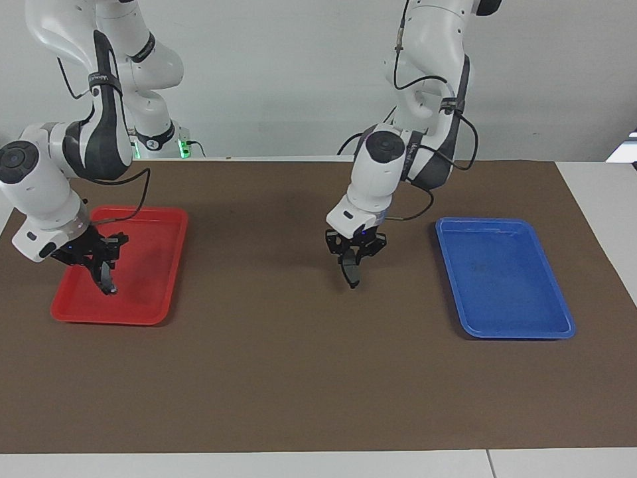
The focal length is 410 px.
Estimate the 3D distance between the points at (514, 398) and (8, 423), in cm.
102.4
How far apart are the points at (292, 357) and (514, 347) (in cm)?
49.9
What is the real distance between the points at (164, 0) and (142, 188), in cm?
75.4
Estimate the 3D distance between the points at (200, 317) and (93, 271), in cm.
25.3
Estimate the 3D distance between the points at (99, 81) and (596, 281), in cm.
120.6
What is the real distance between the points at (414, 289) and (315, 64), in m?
1.092
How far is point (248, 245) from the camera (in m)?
1.061
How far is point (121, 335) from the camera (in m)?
0.912
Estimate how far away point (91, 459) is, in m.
0.771
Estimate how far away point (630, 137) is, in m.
2.054
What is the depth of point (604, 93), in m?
1.847
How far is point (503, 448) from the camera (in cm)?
79.3
